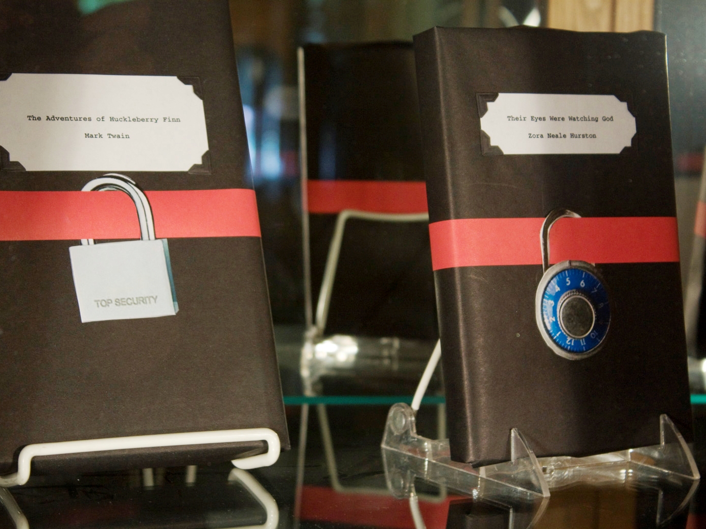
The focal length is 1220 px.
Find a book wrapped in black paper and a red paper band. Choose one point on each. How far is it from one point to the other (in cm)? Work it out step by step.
Book wrapped in black paper: pixel (493, 234), depth ≈ 56.8 cm
Red paper band: pixel (89, 214), depth ≈ 56.5 cm
Gap across the image ≈ 18.8 cm
Depth gap = 56.8 − 56.5 = 0.3 cm
Total distance = √(gap across the image² + depth gap²) = √(18.8² + 0.3²) = 18.8 cm
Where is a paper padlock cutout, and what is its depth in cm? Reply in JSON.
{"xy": [124, 267], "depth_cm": 56.3}
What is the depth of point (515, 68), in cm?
58.3
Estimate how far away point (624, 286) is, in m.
0.591
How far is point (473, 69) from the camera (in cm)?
57.6
